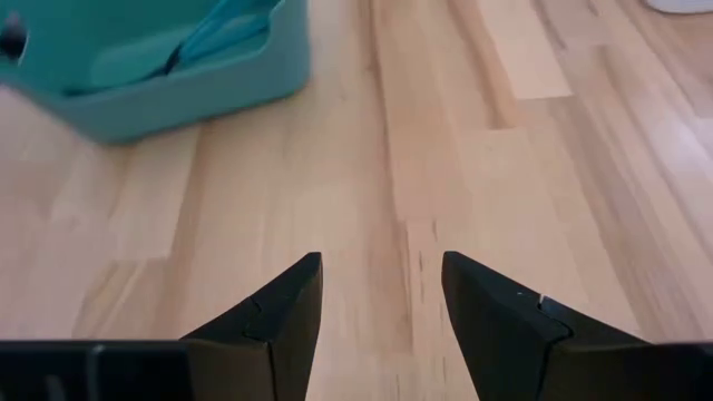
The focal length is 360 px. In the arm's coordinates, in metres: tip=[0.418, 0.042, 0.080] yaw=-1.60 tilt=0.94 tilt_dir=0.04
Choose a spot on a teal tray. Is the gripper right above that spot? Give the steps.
Teal tray: at (251, 74)
Spot straight below the gripper: (388, 334)
Offset right in the image ≈ -0.084 m
Offset up in the image ≈ 0.157 m
Image right, in the arm's axes = (cos(yaw), sin(yaw)) = (cos(-1.60), sin(-1.60)) = (-0.029, -1.000)
Image up, in the arm's axes = (-sin(yaw), cos(yaw)) = (1.000, -0.029)
Move = offset right × image right + offset up × image up = -0.084 × (-0.029, -1.000) + 0.157 × (1.000, -0.029) = (0.159, 0.079) m
New position = tip + move = (0.418, 0.042) + (0.159, 0.079) = (0.577, 0.121) m
Distance to move = √(0.159² + 0.079²) = 0.178 m
Lined up (within 0.02 m)? 0.178 ≥ 0.02, so no
